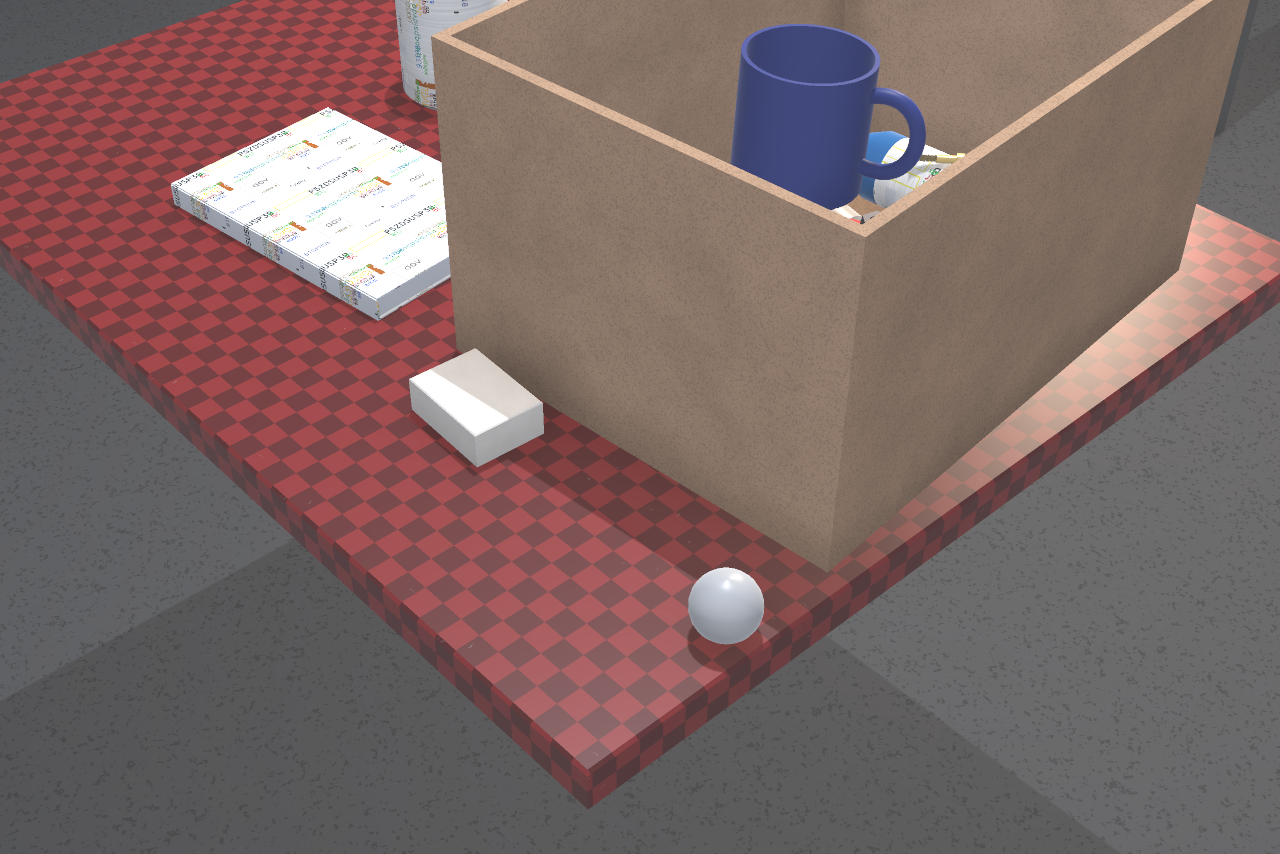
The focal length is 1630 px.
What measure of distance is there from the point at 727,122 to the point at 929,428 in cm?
33.9

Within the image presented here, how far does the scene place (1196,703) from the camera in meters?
1.76

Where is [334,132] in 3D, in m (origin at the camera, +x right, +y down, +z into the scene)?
(-0.231, -0.222, 1.232)

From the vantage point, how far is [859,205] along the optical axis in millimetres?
1184

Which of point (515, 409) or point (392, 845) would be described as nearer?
point (515, 409)

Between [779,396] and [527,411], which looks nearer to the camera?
[779,396]

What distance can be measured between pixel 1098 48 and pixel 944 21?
0.12m

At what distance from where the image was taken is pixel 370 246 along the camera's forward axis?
1114 mm

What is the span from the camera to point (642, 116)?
1.08 metres

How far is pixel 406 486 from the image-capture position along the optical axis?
3.126 feet

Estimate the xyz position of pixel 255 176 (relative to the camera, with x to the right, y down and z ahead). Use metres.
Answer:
(-0.279, -0.182, 1.183)

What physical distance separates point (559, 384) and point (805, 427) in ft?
0.64

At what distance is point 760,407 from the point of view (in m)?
0.87

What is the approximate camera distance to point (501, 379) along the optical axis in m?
0.99

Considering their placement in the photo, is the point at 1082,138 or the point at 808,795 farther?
the point at 808,795

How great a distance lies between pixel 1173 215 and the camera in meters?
1.07

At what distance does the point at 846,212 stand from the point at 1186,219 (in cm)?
25.1
